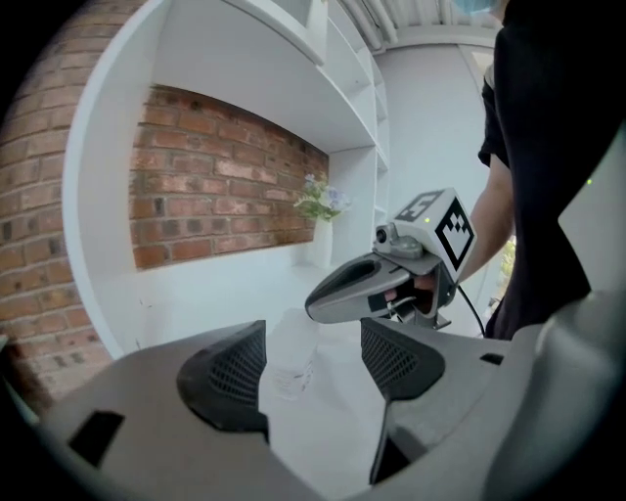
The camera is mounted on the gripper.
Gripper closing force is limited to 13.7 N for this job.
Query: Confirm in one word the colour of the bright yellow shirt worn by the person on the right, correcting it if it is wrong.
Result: Black
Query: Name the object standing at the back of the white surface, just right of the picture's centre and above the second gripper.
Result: a white vase of flowers
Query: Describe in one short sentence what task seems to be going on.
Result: Two grippers seem to be handling a clear, see-through item on a white surface.
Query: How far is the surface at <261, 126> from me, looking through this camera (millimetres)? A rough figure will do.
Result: 428 mm
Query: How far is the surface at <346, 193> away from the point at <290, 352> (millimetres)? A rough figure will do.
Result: 631 mm
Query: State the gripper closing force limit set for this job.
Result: 13.7 N
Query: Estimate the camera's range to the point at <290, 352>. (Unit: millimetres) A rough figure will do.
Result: 118 mm
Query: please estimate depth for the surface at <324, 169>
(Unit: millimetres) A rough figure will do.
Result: 764 mm
